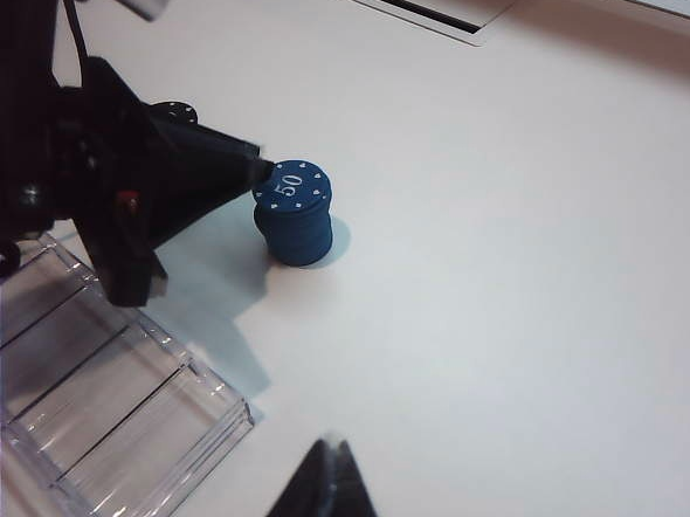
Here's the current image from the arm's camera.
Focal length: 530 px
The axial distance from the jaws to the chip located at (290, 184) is 19 cm.
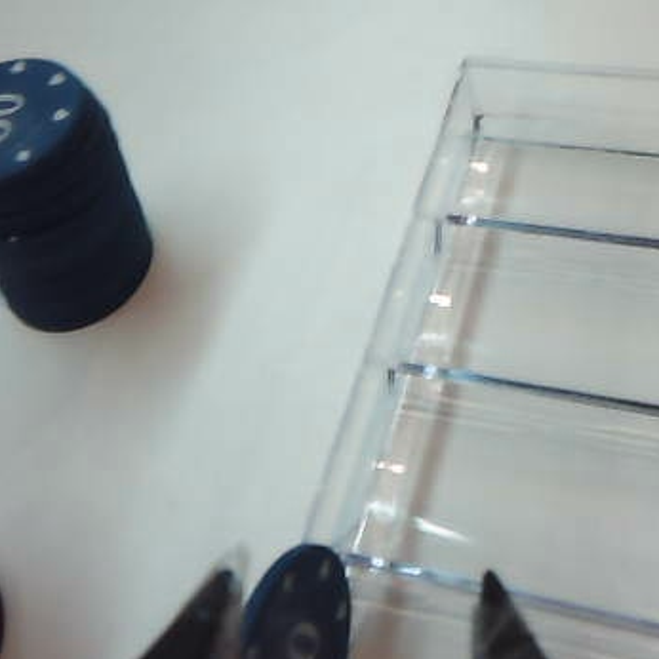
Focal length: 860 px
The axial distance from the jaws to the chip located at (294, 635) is 3 cm.
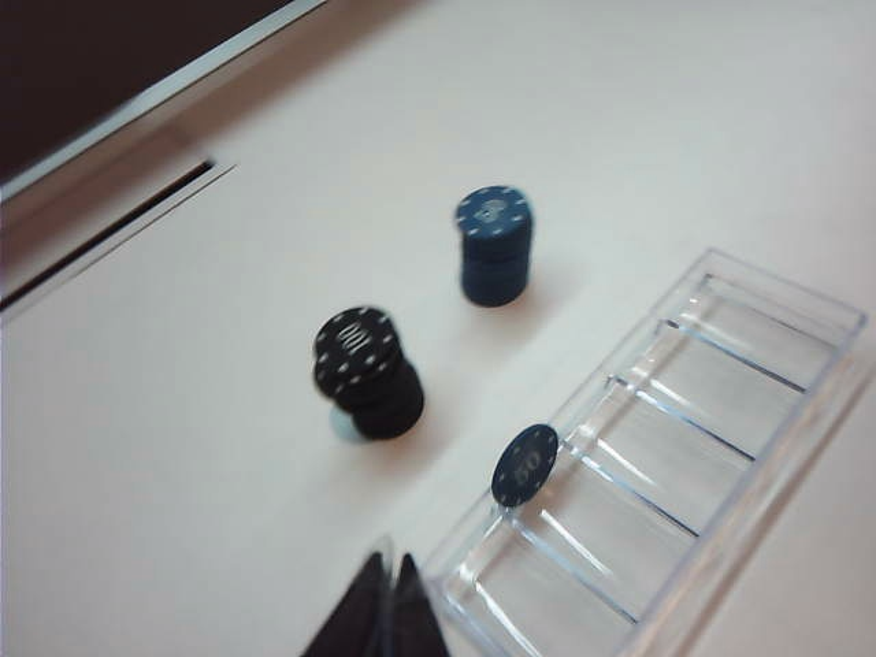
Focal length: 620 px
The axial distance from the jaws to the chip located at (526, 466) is 13 cm.
